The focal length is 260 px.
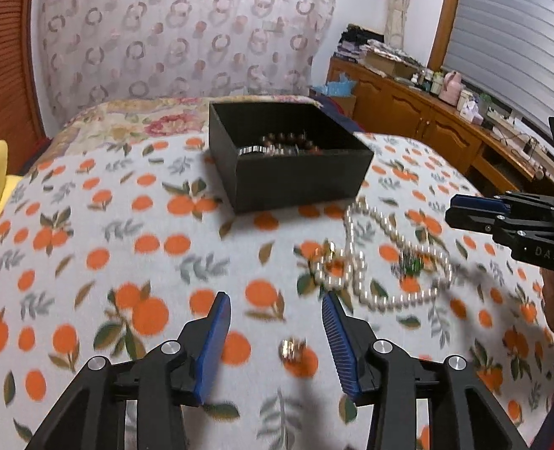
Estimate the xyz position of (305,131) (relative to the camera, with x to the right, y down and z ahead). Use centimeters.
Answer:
(3.6, -11.9, 31.3)

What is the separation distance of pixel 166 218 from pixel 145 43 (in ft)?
6.423

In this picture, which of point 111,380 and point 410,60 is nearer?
point 111,380

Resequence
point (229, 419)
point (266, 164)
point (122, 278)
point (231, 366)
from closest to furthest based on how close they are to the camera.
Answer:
point (229, 419), point (231, 366), point (122, 278), point (266, 164)

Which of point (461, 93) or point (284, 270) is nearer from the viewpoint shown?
point (284, 270)

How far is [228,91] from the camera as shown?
74.59 inches

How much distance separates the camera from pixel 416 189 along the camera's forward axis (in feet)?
0.986

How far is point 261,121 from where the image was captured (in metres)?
0.287

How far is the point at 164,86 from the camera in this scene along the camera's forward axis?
65.14 inches

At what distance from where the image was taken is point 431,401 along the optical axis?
0.181 feet

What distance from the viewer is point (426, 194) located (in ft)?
0.983

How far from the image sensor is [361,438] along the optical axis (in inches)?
4.03

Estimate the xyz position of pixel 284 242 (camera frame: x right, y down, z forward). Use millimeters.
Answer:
(6, 13, 202)

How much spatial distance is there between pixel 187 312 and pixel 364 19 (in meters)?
2.585

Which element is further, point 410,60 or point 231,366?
point 410,60

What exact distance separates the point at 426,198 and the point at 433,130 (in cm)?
130.5

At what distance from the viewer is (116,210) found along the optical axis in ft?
0.651

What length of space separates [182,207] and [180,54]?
1.938 m

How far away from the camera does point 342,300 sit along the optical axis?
0.171 m

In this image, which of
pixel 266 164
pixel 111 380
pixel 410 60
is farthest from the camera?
pixel 410 60

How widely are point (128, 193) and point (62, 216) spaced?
2.90 inches

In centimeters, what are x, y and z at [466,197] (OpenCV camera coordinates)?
(17.3, -2.7, 19.0)

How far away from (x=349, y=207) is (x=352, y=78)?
6.563 ft
